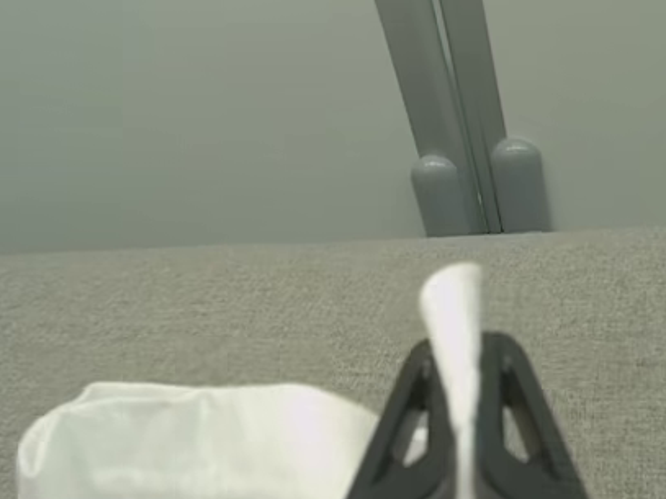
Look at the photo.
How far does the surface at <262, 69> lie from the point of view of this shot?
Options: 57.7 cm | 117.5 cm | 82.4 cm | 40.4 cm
57.7 cm
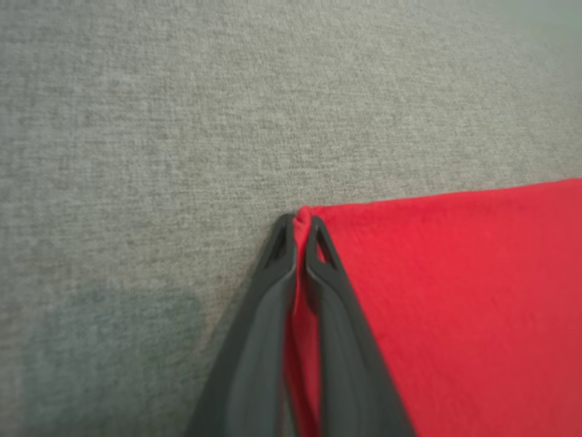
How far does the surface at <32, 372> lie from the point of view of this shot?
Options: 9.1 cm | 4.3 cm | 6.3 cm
6.3 cm
